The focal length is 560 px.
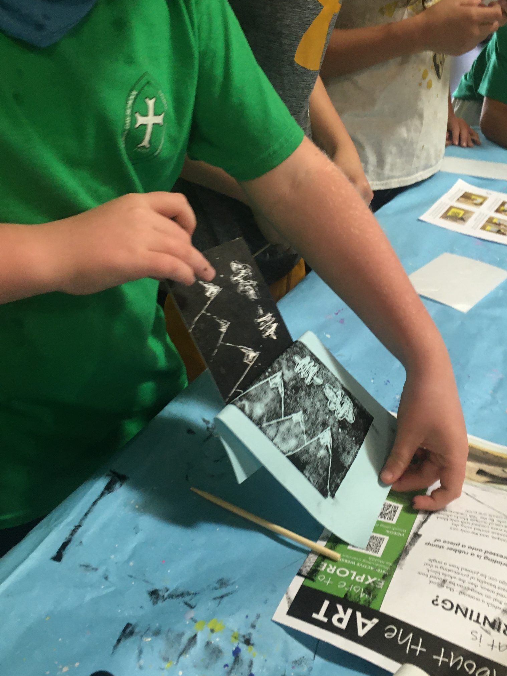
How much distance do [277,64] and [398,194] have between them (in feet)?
1.66

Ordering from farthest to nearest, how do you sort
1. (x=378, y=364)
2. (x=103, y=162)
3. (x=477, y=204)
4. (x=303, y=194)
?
(x=477, y=204) → (x=378, y=364) → (x=303, y=194) → (x=103, y=162)

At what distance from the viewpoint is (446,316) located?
774 mm

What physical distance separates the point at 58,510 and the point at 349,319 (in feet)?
1.41

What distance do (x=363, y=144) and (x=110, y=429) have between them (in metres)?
0.75

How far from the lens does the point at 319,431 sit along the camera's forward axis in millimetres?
508

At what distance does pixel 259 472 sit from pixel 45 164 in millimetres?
332

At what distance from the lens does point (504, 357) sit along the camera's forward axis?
707 mm

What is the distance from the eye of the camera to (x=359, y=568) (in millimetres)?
462

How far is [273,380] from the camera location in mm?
500

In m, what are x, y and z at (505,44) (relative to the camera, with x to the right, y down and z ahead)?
(0.65, -0.76, 1.40)

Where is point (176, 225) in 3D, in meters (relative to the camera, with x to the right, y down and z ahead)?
(-0.06, -0.09, 0.44)

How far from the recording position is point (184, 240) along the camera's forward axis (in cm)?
44

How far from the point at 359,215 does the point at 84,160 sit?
27cm

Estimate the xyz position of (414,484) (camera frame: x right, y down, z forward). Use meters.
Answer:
(0.15, 0.14, 0.52)

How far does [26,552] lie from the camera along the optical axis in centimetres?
47

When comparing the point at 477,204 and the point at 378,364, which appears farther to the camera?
the point at 477,204

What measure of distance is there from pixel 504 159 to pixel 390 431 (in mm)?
1015

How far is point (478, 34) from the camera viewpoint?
939 mm

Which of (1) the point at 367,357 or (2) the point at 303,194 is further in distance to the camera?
(1) the point at 367,357

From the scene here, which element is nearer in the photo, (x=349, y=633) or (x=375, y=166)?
(x=349, y=633)

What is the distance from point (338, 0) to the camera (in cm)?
74

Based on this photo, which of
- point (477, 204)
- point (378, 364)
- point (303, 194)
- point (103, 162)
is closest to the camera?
point (103, 162)
